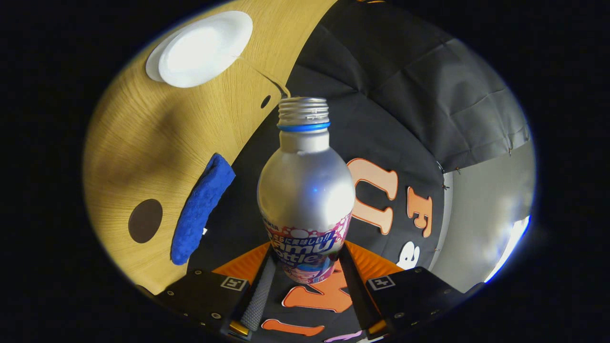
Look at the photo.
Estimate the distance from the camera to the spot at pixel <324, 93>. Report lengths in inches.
25.3
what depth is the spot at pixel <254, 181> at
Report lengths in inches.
18.1
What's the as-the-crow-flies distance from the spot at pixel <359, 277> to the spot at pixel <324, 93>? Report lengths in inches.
30.6
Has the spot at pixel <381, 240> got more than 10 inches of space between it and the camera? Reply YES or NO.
YES
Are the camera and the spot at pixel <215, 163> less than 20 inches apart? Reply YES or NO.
YES
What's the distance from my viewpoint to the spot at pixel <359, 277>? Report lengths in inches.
3.0
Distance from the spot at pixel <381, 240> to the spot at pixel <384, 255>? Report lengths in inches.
3.3
